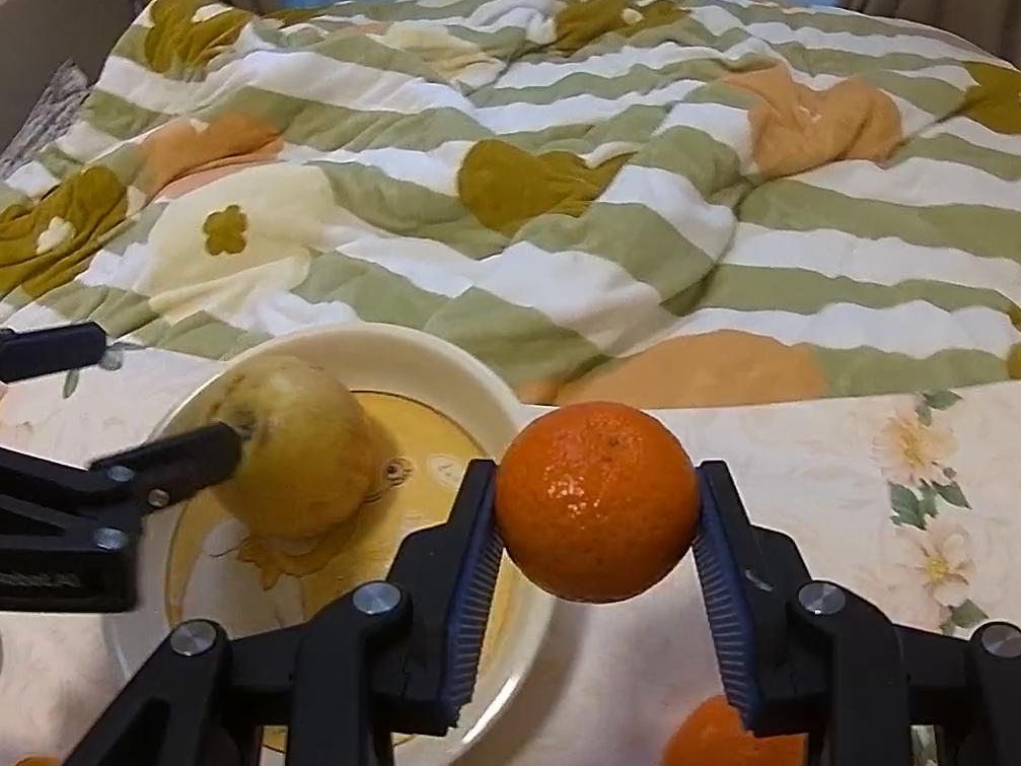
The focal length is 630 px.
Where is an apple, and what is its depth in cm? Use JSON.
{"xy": [304, 448], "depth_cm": 19.8}
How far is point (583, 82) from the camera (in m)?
0.827
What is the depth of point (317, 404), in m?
0.208
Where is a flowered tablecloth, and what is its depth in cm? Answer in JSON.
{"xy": [999, 504], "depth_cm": 21.1}
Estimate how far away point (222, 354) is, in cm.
55.8
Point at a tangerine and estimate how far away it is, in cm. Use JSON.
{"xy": [598, 499], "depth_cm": 10.0}
